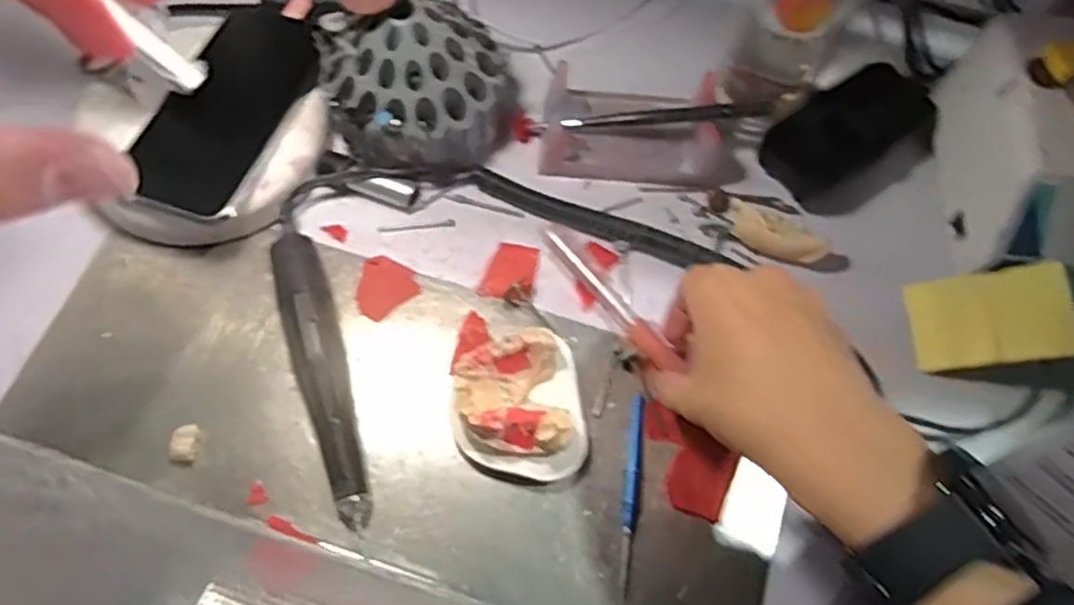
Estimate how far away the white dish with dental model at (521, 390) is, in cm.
37.7
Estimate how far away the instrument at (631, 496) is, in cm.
37.2
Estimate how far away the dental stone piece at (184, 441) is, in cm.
37.4
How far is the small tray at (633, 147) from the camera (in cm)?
45.5
